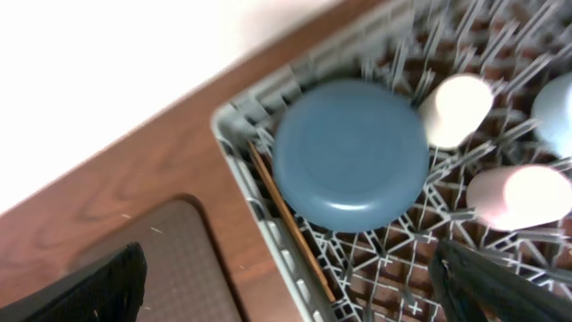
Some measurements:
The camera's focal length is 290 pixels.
Please report the left/right offset of the pink cup at (519, 195) from the gripper. -> right: 9.1 inches
Lateral offset direction of the light-blue bowl at (350, 160) relative to the TCP: left or right? -> right
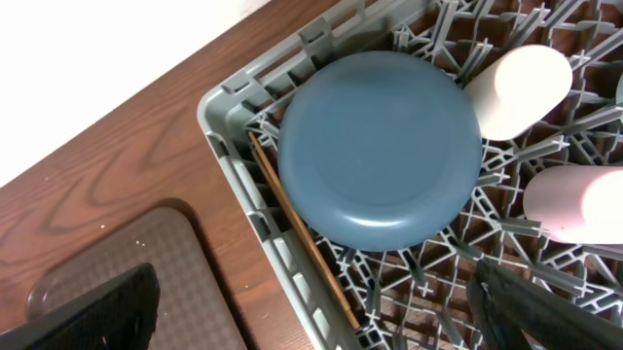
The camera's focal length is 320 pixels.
Please report the left/right offset of the light-blue bowl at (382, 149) from the gripper. -> right: 2.4 inches
